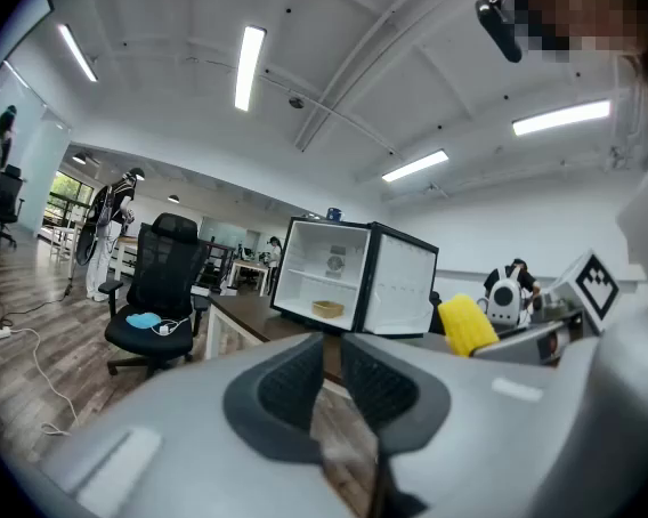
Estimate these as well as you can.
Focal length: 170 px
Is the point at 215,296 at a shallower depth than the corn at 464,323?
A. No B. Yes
A
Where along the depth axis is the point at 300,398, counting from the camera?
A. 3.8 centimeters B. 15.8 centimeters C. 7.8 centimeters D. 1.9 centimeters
C
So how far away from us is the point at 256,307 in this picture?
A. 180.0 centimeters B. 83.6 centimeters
B
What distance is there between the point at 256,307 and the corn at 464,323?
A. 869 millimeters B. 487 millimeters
A
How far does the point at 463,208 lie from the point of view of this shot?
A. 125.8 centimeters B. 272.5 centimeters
B
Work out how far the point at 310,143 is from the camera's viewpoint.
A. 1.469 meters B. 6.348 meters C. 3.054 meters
C
